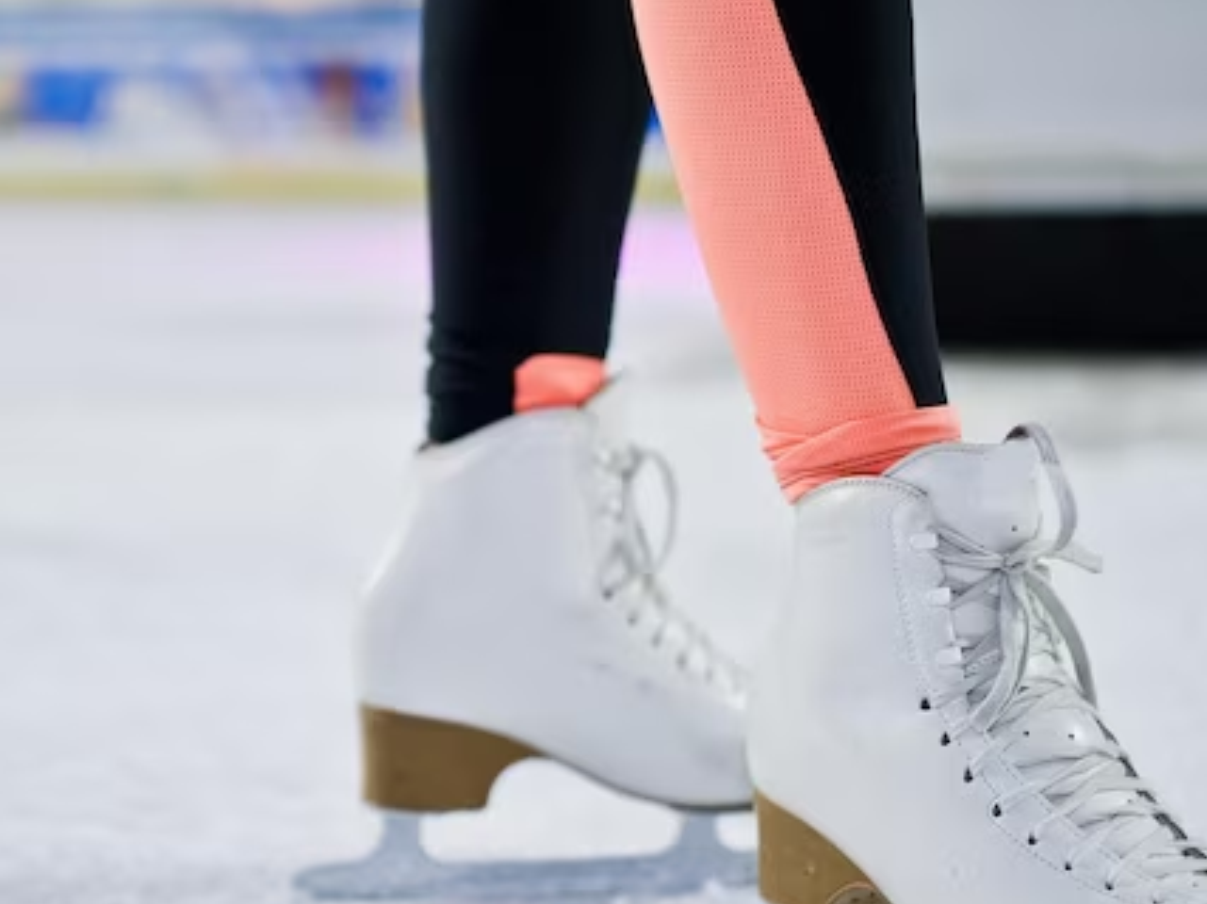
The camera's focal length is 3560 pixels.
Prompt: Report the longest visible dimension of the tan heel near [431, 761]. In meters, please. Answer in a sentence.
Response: Measured along its longest side, the tan heel near [431, 761] is about 0.08 m.

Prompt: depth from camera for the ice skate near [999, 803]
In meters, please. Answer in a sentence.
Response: From the look of it, the ice skate near [999, 803] is 1.46 m from the camera.

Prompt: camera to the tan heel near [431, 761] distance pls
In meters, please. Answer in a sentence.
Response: The estimated depth of the tan heel near [431, 761] from the camera is 1.72 m.

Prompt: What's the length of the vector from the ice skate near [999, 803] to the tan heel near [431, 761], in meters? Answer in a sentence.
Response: As the crow flies, the ice skate near [999, 803] to the tan heel near [431, 761] is 0.36 m.

